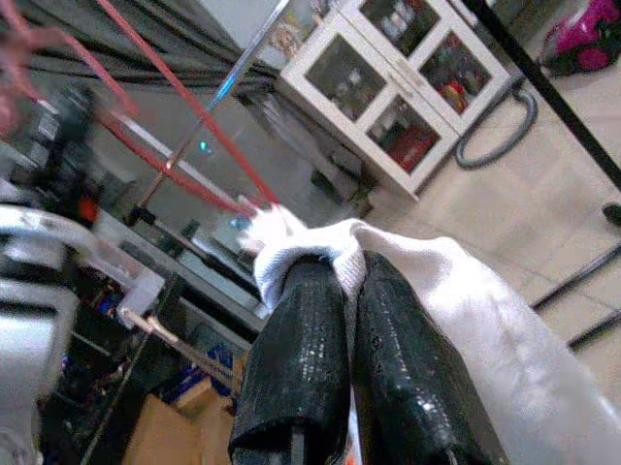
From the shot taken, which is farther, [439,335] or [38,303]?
[38,303]

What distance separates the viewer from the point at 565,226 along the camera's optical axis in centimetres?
100.7

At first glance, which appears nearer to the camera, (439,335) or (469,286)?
(439,335)

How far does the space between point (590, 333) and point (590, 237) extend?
245mm

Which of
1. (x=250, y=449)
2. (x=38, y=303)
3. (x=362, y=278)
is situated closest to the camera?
(x=250, y=449)

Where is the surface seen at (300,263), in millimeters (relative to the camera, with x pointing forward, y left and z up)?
(87, 2, -8)

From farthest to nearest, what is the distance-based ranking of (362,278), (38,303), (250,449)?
1. (38,303)
2. (362,278)
3. (250,449)

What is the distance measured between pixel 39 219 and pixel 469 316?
250 mm

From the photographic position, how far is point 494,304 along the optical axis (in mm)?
104

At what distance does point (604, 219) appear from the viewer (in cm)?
93.1

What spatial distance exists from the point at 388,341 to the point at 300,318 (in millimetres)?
15

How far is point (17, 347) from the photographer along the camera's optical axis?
0.723 ft

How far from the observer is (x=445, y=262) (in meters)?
0.109

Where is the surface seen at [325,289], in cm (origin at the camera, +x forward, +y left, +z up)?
(7.4, -0.3, -1.1)

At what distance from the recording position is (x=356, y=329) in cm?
7.6

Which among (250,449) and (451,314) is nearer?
(250,449)

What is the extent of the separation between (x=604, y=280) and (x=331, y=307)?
3.340 feet

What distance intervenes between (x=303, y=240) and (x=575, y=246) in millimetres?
1072

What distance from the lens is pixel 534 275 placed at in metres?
0.993

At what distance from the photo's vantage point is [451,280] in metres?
0.107

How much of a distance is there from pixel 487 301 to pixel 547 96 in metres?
0.789

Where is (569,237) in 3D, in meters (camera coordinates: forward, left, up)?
(0.976, -0.643, -0.023)

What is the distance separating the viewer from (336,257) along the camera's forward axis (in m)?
0.085
